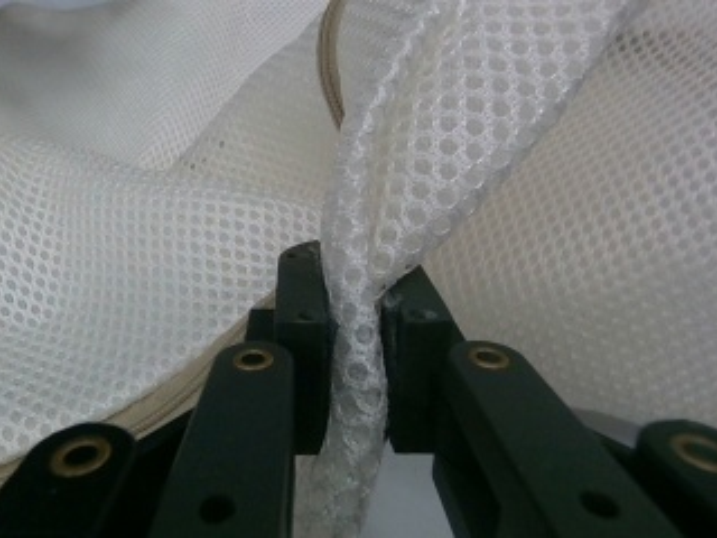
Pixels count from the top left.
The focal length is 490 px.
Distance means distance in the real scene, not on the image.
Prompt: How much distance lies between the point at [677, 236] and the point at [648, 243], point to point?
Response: 0.9 cm

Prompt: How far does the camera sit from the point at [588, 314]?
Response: 17.6 cm

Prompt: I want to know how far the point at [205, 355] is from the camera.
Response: 16.5 cm

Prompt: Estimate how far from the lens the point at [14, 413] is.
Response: 15.4 cm

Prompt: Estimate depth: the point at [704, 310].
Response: 17.2 cm

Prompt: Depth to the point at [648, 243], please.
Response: 17.4 cm

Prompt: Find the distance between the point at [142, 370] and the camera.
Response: 16.7 cm

